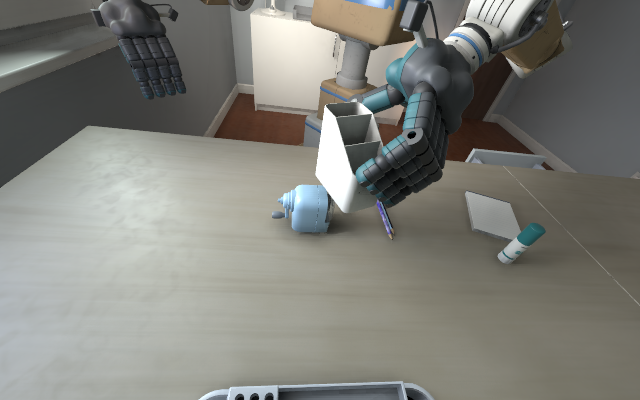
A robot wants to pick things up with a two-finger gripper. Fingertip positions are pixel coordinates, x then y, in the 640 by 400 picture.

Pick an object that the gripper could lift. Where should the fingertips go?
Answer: [[513, 230], [540, 248]]

